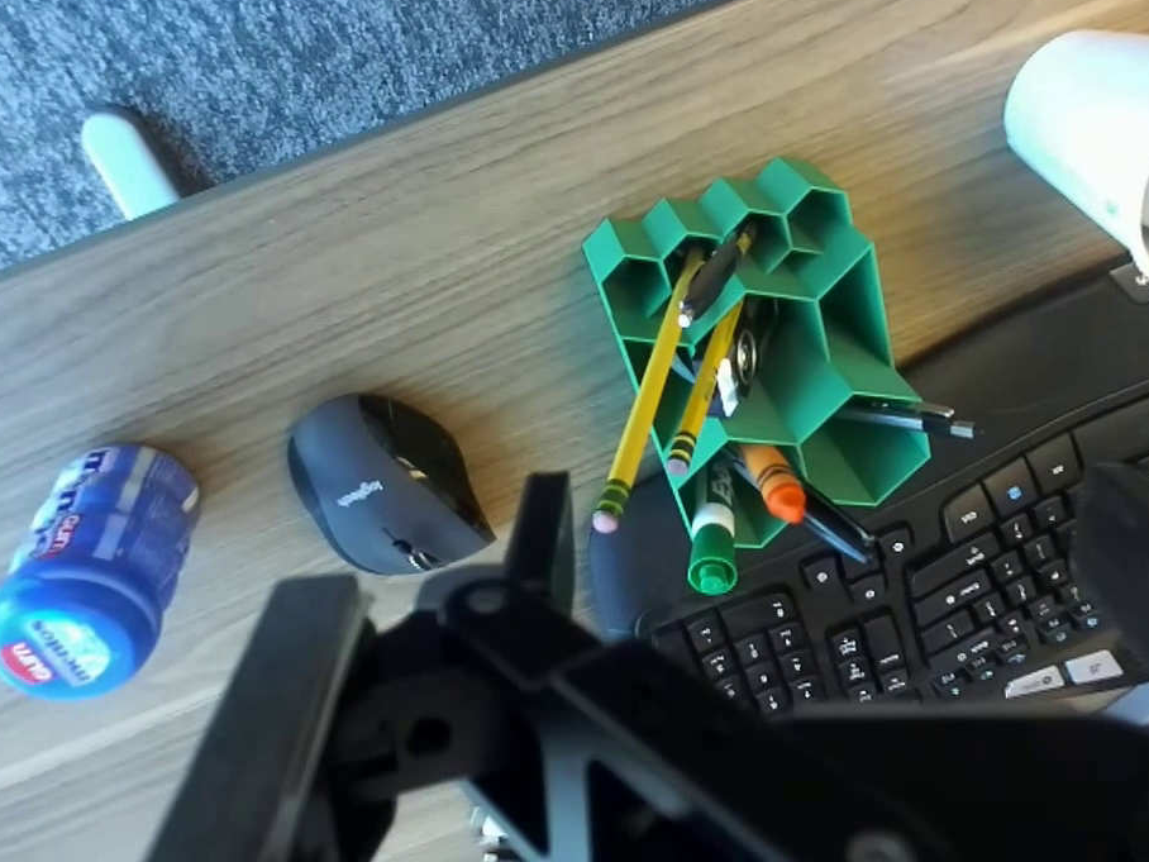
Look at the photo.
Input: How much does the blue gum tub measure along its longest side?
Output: 4.2 inches.
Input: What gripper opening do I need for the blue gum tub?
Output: 2.3 inches.
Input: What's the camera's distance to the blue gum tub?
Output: 13.2 inches.
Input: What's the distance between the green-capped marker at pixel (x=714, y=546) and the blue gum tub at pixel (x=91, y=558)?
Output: 8.9 inches.
